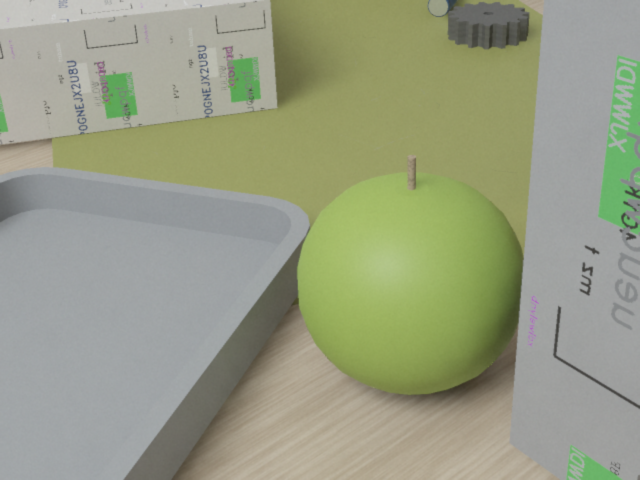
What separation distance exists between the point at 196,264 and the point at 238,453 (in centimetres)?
10.0

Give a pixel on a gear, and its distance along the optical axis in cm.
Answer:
[488, 25], 56.0 cm

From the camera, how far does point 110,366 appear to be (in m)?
0.310

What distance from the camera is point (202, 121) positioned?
49.0cm

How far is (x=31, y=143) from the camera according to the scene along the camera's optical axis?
18.94 inches

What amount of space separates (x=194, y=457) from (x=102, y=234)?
0.134m

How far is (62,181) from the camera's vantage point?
39.8 centimetres

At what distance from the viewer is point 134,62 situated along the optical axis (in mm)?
469

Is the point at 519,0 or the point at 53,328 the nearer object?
the point at 53,328

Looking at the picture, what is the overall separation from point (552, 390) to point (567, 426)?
0.010 metres

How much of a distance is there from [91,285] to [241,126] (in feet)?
0.511

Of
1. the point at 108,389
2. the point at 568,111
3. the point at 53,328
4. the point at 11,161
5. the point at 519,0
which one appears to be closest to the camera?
the point at 568,111

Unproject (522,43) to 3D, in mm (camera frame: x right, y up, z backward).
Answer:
(121, 118, -574)

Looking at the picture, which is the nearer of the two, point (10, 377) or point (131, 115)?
point (10, 377)

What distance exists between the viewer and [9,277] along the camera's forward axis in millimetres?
360

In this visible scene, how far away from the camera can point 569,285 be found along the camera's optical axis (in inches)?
9.33

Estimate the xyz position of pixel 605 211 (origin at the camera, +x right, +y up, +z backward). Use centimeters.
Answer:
(6.5, 0.7, -22.0)

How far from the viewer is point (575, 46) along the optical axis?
211 mm
